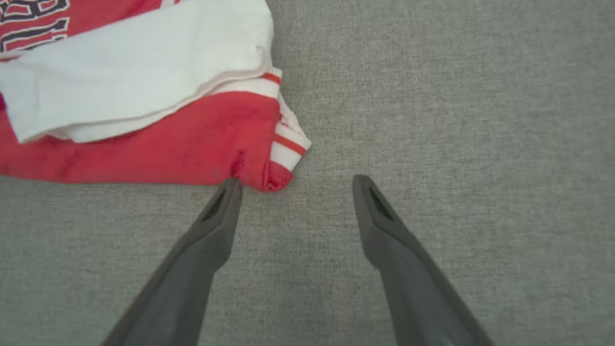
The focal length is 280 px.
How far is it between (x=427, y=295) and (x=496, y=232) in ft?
0.218

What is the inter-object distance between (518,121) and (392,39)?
66 mm

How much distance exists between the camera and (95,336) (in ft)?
0.391

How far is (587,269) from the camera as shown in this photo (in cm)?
10.8

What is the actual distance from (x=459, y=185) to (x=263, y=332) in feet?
0.327

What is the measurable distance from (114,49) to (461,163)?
164 millimetres

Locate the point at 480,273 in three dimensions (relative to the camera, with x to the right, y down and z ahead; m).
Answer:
(0.065, 0.038, 0.111)

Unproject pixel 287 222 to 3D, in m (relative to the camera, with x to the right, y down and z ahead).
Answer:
(-0.009, 0.021, 0.120)

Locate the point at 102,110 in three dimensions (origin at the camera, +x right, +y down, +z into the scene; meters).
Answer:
(-0.091, -0.028, 0.115)

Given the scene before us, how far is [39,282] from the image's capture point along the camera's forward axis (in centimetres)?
12.5

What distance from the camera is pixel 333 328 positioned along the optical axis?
0.112 m

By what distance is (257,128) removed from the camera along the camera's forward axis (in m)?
0.112

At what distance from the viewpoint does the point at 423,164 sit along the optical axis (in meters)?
0.120

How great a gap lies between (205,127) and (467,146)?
11.0 cm

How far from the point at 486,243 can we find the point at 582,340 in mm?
46

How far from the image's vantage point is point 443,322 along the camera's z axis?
0.060 metres

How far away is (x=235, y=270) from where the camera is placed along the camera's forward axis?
0.388ft

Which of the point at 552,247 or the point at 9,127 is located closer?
the point at 552,247

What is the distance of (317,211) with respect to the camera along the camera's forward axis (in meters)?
0.120

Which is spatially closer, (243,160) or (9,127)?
(243,160)
